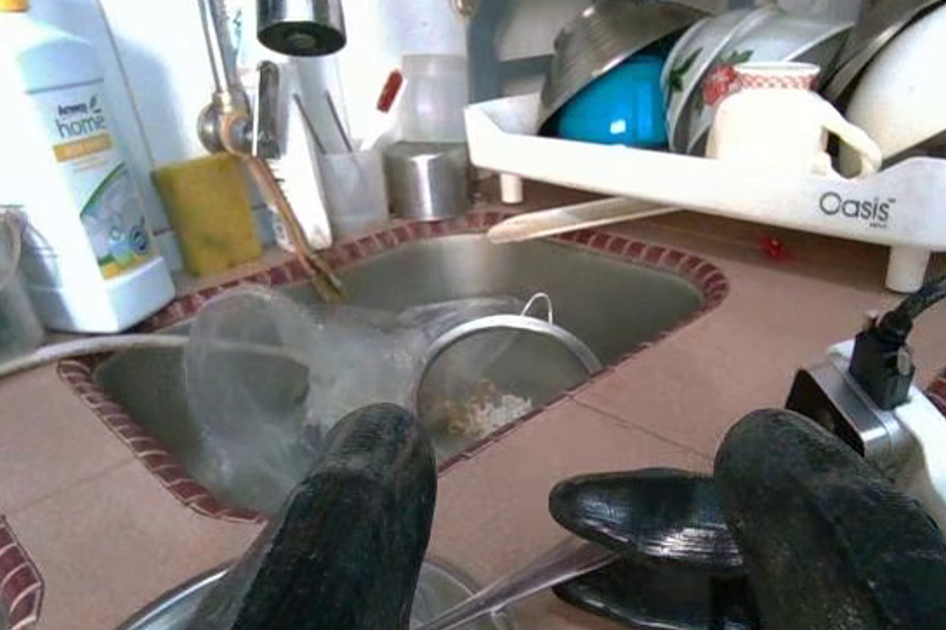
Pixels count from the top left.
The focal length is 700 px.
- Give your best guess for how wide the yellow sponge at pixel column 202, row 191 is. (in centimetres) Use a full sentence.
- The breadth of the yellow sponge at pixel column 202, row 191 is about 6.4 cm.
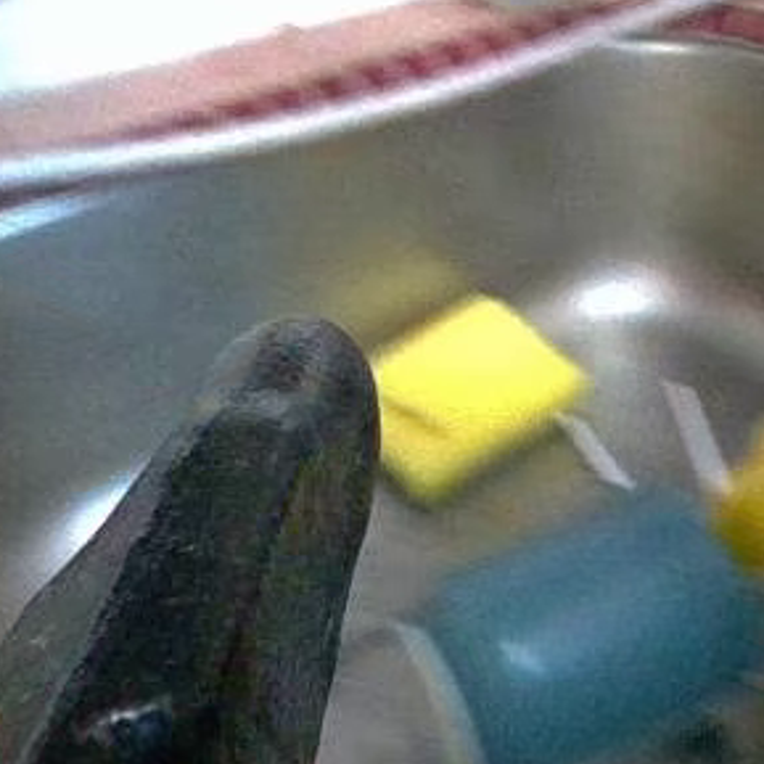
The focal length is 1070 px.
- Give your best guess for how wide the blue-grey cup at pixel column 590, row 643 is. (in centimetres) Use a full sentence.
- The breadth of the blue-grey cup at pixel column 590, row 643 is about 6.9 cm.
